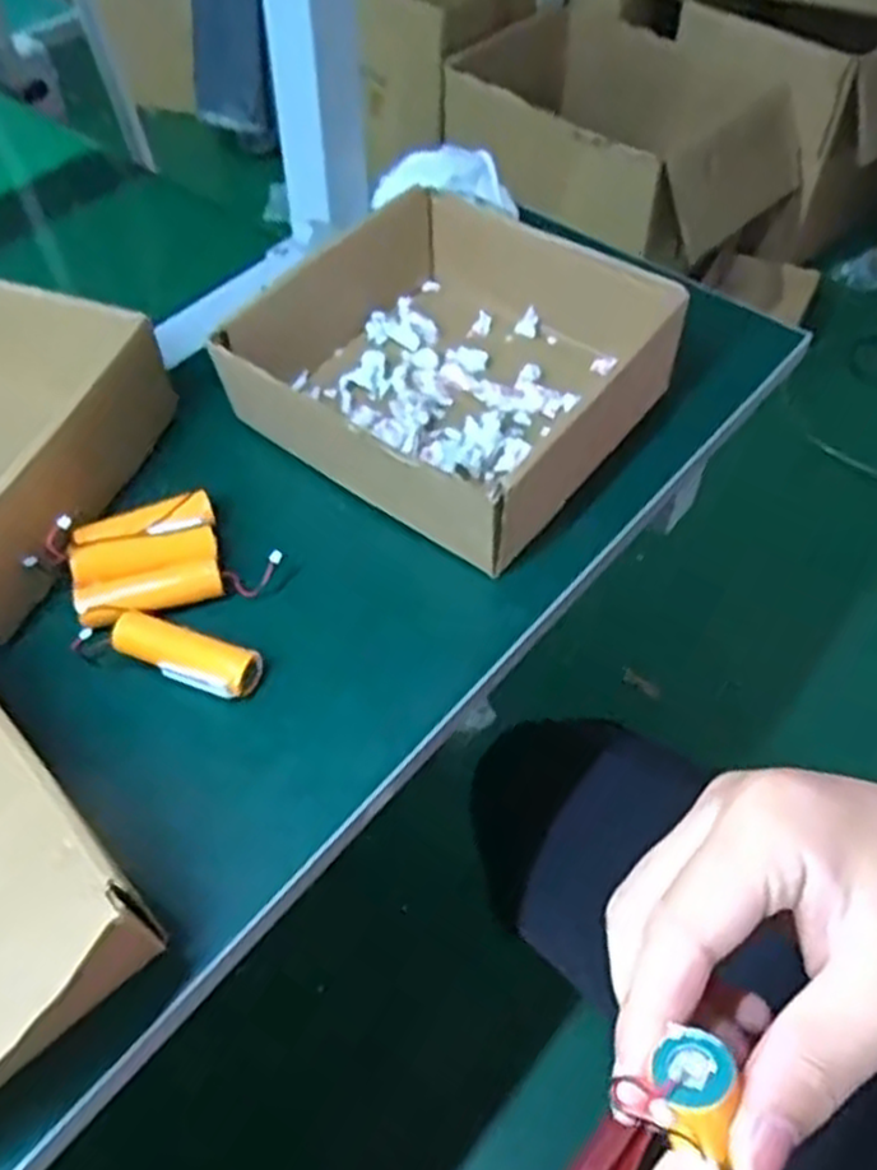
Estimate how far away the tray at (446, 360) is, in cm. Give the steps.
Endpoints: (301, 263), (612, 453)
Physical span ≈ 20.9 cm
Span in pixels = √((612 − 301)² + (453 − 263)²) = 364 px
Focal length ≈ 920 px
Distance from the camera = focal length × physical span / span in pixels = 920 × 20.9 / 364 = 52.8 cm
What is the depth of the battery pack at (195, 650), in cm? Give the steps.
Endpoints: (110, 630), (260, 682)
Physical span ≈ 7.6 cm
Span in pixels = √((260 − 110)² + (682 − 630)²) = 159 px
Distance from the camera = focal length × physical span / span in pixels = 920 × 7.6 / 159 = 44.0 cm
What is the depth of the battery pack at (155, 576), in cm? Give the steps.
Endpoints: (71, 593), (220, 565)
Physical span ≈ 7.7 cm
Span in pixels = √((220 − 71)² + (593 − 565)²) = 152 px
Distance from the camera = focal length × physical span / span in pixels = 920 × 7.7 / 152 = 46.6 cm
